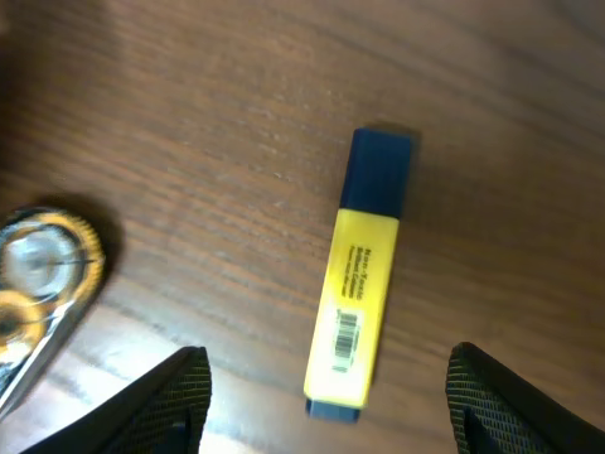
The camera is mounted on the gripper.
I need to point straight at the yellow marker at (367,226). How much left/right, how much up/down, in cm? right: 1.6 centimeters, up: 0.4 centimeters
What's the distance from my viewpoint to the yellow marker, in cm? 16.0 centimeters
